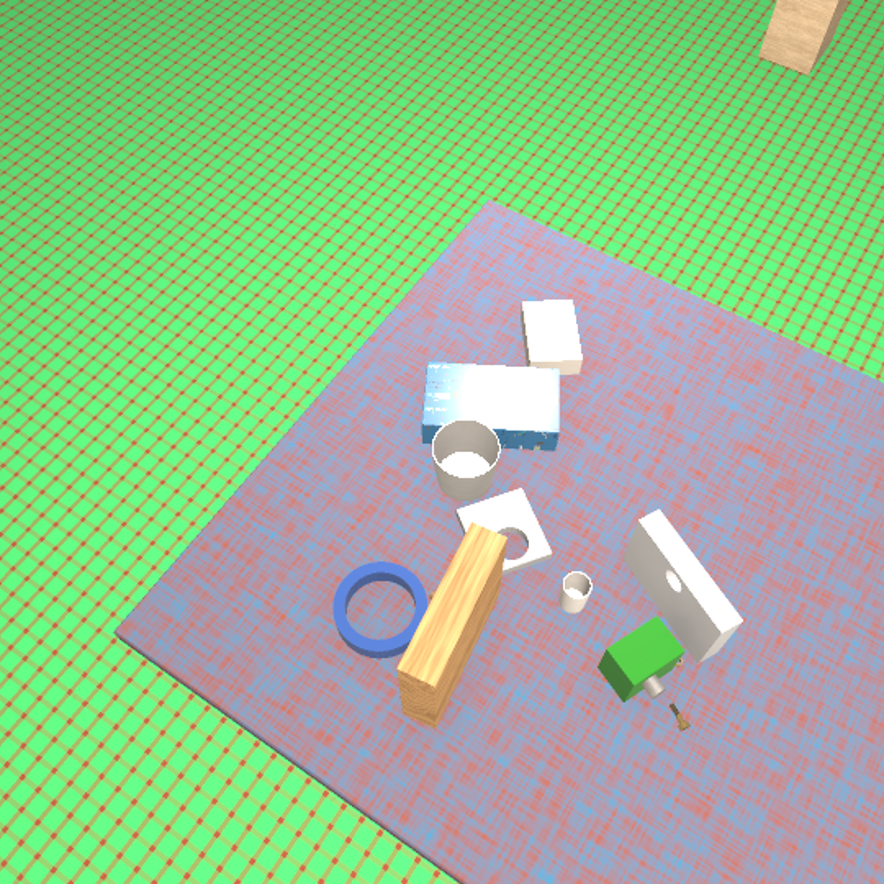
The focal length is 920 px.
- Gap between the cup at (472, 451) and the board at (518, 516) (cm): 0.9 centimeters
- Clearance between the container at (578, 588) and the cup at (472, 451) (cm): 14.1 centimeters
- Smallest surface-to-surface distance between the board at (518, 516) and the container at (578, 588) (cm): 4.0 centimeters
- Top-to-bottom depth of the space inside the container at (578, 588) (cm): 4.3 centimeters
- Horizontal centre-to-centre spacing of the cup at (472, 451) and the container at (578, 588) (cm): 19.4 centimeters
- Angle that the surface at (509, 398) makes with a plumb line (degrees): 90 deg
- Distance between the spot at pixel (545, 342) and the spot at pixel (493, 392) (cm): 10.7 centimeters
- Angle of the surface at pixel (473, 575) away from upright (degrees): 90 deg
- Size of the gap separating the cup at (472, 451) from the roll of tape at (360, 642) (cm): 10.7 centimeters
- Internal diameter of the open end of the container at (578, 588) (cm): 2.8 centimeters
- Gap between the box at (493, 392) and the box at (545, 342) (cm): 1.6 centimeters
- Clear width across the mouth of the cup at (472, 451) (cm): 7.4 centimeters
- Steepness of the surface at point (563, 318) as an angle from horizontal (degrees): 0 deg
